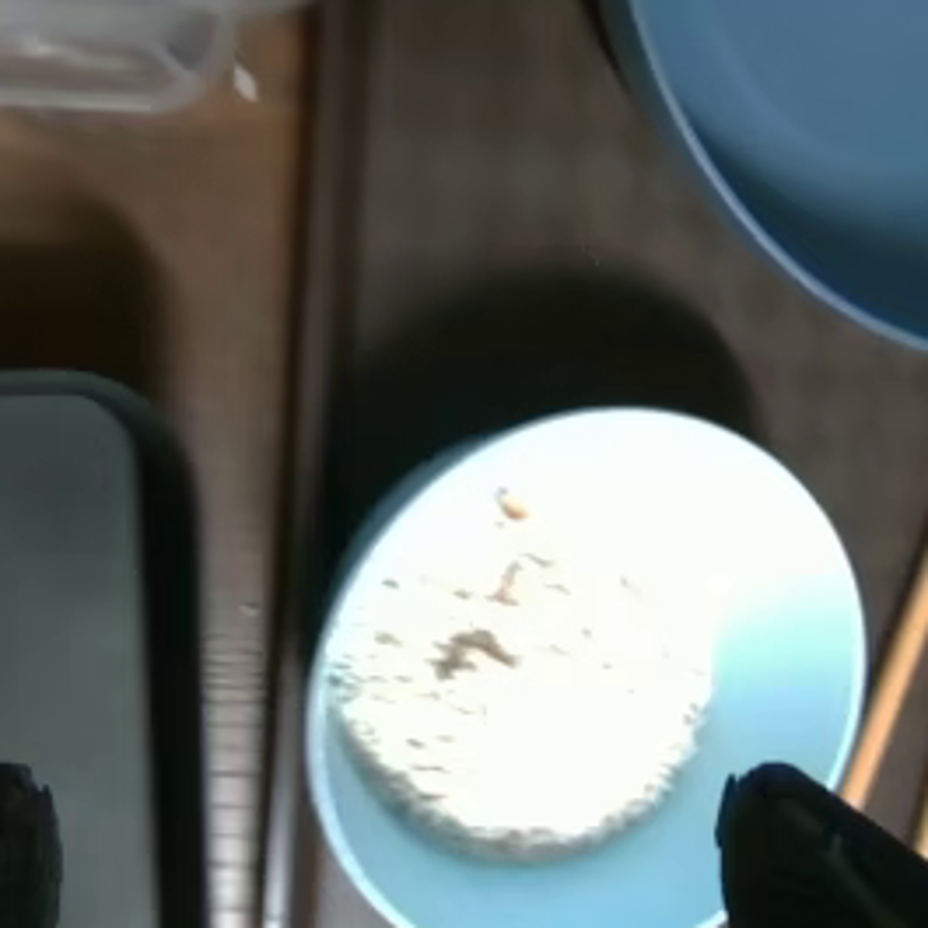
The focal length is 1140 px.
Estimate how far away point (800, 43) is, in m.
0.266
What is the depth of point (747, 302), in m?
0.274
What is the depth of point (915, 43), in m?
0.274
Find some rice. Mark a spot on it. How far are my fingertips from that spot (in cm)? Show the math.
Where the fingertips would meet: at (371, 824), depth ≈ 9.5 cm
Rice: at (520, 670), depth ≈ 25.9 cm
Ahead = object depth - fingertip depth = 25.9 - 9.5 = 16.4 cm
Right of the fingertips ≈ 3.2 cm
Down from the fingertips ≈ 2.3 cm
Distance = sqrt(ahead^2 + right^2 + down^2) = sqrt(16.4^2 + 3.2^2 + 2.3^2) = 16.9 cm
